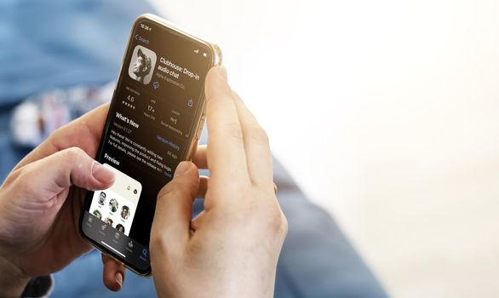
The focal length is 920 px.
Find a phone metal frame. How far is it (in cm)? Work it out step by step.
Location: (193, 131)
Edge pixels: (109, 256), (183, 29)
Size in the image = √((183 − 109)² + (256 − 29)²) = 239 px
Physical size ≈ 13.7 cm
Depth = focal length × physical size ÷ size in the image = 920 × 13.7 ÷ 239 = 52.7 cm
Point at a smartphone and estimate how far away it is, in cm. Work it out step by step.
Location: (146, 134)
Edge pixels: (112, 257), (176, 30)
Size in the image = √((176 − 112)² + (257 − 30)²) = 236 px
Physical size ≈ 14.0 cm
Depth = focal length × physical size ÷ size in the image = 920 × 14.0 ÷ 236 = 54.6 cm
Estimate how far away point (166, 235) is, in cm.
46.9
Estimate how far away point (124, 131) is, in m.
0.555
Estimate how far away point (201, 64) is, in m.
0.516
